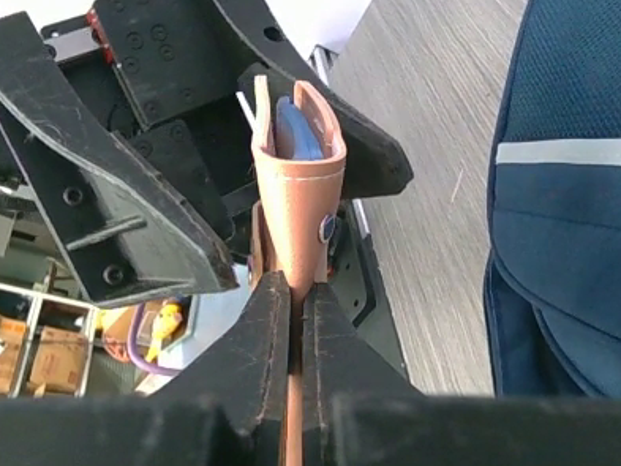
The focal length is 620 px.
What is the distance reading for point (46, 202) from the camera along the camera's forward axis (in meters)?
0.200

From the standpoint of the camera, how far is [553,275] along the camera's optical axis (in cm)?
21.3

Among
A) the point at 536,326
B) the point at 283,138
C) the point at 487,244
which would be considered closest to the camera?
the point at 283,138

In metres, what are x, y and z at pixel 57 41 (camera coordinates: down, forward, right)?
(-0.068, 0.217, -0.090)

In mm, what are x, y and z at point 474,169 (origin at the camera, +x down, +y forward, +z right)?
(-43, 417, 111)

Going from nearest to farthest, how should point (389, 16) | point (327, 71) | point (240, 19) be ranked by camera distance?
point (240, 19)
point (389, 16)
point (327, 71)

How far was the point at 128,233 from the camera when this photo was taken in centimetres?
19.4

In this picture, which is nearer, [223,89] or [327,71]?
[223,89]

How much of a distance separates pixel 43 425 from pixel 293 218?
3.74 inches

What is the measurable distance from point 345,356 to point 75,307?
410.5 cm

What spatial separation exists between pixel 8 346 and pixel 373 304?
346.7 cm

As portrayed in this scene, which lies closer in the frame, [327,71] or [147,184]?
[147,184]

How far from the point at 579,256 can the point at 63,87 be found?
17.3 centimetres

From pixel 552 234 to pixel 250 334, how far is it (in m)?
0.150

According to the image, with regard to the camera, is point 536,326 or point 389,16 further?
point 389,16

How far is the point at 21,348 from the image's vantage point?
345.8 centimetres

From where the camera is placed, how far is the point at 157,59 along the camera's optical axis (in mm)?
227

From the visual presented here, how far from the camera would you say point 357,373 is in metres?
0.086

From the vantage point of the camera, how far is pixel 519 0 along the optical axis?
42.2 centimetres

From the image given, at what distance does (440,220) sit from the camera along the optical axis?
1.433ft

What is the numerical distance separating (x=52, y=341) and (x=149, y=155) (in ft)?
12.158

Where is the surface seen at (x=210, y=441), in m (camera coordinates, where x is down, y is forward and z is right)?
(0.013, 0.040, -0.006)

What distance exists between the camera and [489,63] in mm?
434
